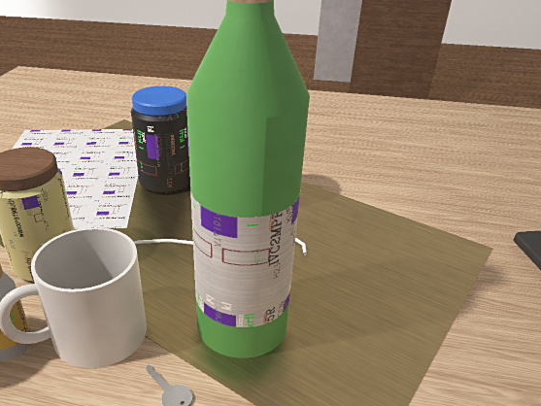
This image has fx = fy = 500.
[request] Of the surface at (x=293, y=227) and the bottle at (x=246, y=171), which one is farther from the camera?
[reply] The surface at (x=293, y=227) is farther.
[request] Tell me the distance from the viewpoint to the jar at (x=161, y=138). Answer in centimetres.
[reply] Maybe 63.9 cm.
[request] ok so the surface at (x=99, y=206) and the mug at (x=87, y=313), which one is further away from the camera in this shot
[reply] The surface at (x=99, y=206), by depth.
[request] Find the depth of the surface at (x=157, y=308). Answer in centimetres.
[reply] The depth is 50.1 cm.
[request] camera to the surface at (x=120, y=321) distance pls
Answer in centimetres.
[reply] It's about 42.1 cm away.
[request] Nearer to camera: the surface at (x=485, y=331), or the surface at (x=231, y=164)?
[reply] The surface at (x=231, y=164) is nearer.
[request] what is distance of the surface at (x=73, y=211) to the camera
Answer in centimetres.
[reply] Maybe 64.1 cm.
